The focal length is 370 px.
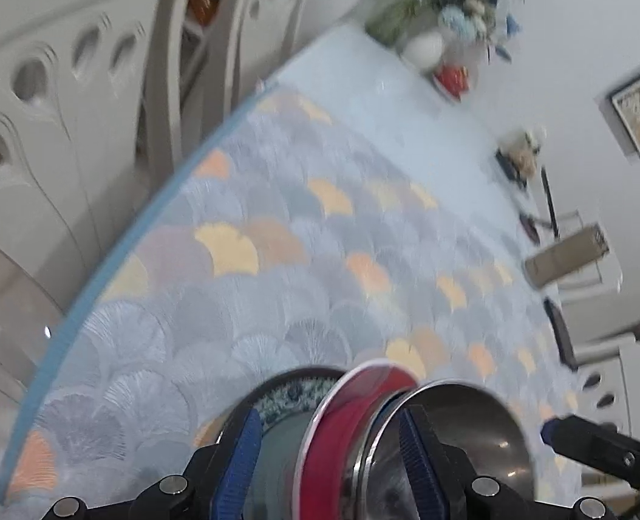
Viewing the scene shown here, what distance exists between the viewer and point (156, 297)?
0.762ft

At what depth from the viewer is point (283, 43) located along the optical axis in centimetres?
71.5

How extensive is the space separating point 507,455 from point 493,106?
1094 millimetres

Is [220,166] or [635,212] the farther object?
[635,212]

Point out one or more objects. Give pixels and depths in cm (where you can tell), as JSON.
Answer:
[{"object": "steel bowl", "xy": [471, 448]}, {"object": "blue-and-white patterned plate", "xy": [292, 395], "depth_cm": 23.2}]

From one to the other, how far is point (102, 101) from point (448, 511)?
0.37m

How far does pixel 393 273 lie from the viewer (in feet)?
1.29

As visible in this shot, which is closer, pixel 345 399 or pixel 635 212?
pixel 345 399

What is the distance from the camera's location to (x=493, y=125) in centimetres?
103.7

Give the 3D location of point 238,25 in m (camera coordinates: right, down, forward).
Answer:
(-0.116, -0.346, 0.458)

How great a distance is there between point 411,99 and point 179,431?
2.521 feet

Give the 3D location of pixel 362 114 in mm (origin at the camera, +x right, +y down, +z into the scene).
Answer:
(65, -233, 560)

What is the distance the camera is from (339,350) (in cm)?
30.1

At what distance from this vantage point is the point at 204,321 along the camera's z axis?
0.805ft

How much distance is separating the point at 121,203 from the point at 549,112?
3.790ft

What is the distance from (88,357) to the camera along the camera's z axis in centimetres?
18.7

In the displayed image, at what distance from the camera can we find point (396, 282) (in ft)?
1.27

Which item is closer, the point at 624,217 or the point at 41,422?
the point at 41,422
